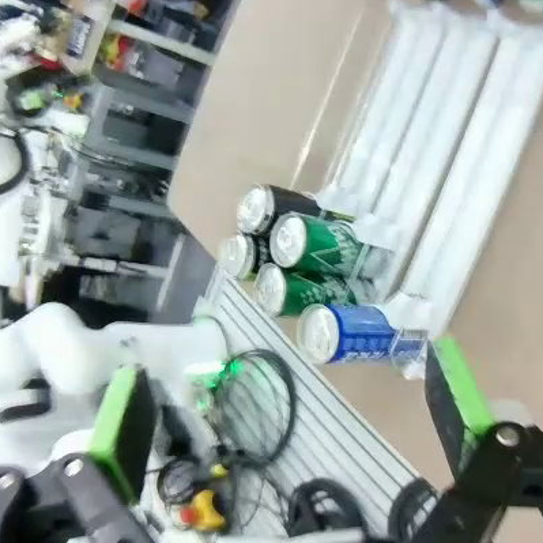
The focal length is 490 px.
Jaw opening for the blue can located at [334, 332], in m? 0.049
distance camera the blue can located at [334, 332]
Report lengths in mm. 411
